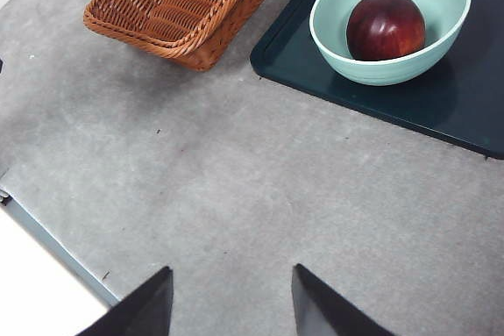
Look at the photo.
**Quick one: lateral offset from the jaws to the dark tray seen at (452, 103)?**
Maybe 17.7 cm right.

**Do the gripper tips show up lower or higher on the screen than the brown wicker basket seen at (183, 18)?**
The gripper tips are lower in the photo.

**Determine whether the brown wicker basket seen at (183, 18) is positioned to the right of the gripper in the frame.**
no

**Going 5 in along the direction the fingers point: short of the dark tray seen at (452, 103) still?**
yes

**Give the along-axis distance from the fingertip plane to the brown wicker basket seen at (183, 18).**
Roughly 42.1 cm.

